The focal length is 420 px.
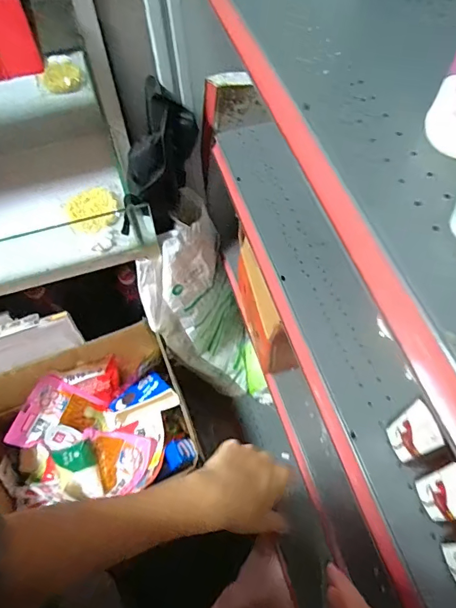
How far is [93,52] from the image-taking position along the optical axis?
0.750 metres

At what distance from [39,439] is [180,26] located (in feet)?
3.453

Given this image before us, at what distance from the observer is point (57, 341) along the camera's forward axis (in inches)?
41.43

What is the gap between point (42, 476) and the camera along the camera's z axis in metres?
1.156

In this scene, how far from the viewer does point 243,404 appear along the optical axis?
1.252 m

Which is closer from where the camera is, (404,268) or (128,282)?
(404,268)

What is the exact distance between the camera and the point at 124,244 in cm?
90.0

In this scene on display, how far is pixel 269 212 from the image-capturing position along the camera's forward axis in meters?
0.687

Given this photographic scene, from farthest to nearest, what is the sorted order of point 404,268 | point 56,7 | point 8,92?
point 8,92 → point 56,7 → point 404,268

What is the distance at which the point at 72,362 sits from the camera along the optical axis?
1.124m

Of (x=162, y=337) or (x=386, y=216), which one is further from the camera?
(x=162, y=337)

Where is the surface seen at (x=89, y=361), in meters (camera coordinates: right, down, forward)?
(-0.376, 0.155, 1.150)

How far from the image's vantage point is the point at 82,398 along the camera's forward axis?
4.013ft

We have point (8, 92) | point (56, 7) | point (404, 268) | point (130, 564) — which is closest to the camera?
point (404, 268)

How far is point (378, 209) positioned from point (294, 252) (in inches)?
13.05

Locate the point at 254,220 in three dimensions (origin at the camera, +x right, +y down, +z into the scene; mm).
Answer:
(43, -134, 679)

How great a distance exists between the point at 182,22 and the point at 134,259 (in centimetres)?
45.8

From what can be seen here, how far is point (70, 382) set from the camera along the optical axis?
117.7cm

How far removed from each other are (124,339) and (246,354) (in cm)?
35.5

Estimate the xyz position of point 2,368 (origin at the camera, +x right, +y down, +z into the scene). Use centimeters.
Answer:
(-56.3, 16.0, 105.6)

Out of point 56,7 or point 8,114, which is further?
point 8,114

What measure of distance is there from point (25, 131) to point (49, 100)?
0.413 ft

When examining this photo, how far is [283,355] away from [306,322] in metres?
0.246
